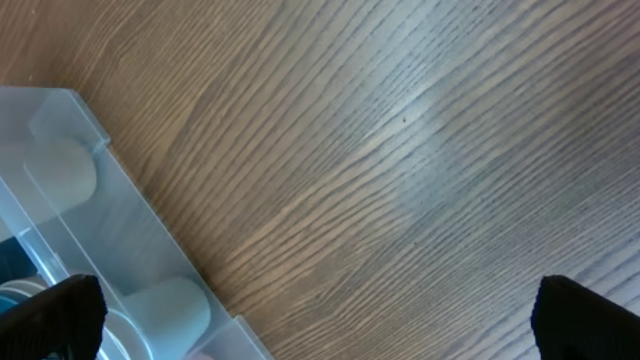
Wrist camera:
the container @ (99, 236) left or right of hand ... Left
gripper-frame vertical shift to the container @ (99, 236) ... 15.7 centimetres down
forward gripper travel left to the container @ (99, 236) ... 22.9 centimetres
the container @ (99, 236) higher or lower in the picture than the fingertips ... Higher
